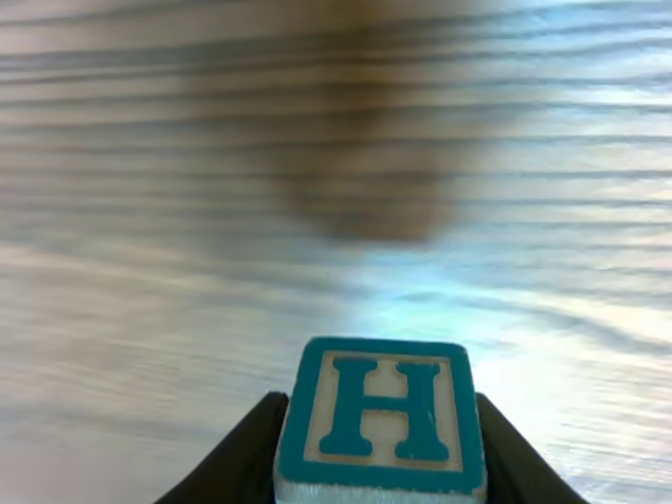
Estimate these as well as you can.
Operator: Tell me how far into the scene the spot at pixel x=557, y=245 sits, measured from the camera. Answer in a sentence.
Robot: Measured from the camera, the spot at pixel x=557, y=245 is 4.5 in away.
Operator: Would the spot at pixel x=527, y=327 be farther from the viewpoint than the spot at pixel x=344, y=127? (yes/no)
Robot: yes
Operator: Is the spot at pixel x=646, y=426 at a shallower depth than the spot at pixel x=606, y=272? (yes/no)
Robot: no
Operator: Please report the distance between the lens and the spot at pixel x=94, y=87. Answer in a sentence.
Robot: The distance between the lens and the spot at pixel x=94, y=87 is 4.3 in.
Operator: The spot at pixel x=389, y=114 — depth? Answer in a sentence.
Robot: The camera sees the spot at pixel x=389, y=114 at a depth of 4.0 in.
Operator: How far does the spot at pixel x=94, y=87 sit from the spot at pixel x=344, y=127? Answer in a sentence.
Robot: As the crow flies, the spot at pixel x=344, y=127 to the spot at pixel x=94, y=87 is 2.3 in.
